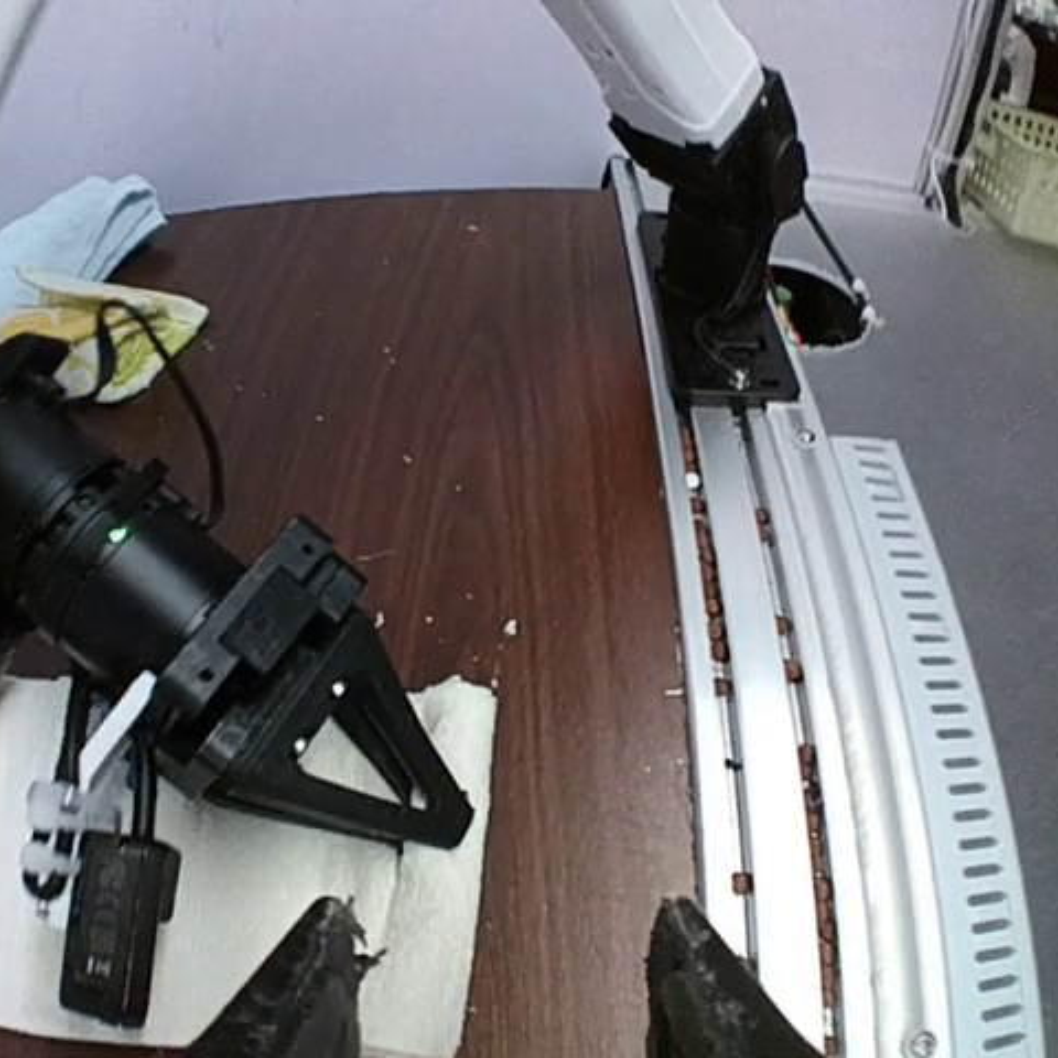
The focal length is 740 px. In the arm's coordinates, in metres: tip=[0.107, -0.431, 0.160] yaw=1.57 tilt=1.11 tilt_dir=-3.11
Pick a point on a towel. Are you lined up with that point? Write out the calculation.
Towel: pixel (250, 871)
Going straight down, the gripper lands at: (524, 1007)
Error right in the image ≈ -0.093 m
Error up in the image ≈ 0.040 m
Image right, in the arm's axes = (cos(yaw), sin(yaw)) = (cos(1.57), sin(1.57)) = (0.001, 1.000)
Image up, in the arm's axes = (-sin(yaw), cos(yaw)) = (-1.000, 0.001)
Move = error right * image right + error up * image up = -0.093 * (0.001, 1.000) + 0.040 * (-1.000, 0.001) = (-0.040, -0.093) m
Goal = tip + move = (0.107, -0.431) + (-0.040, -0.093) = (0.067, -0.524) m
Length of the move = sqrt((-0.040)^2 + (-0.093)^2) = 0.101 m
Lined up (within 0.02 m)? 0.101 >= 0.02, so no
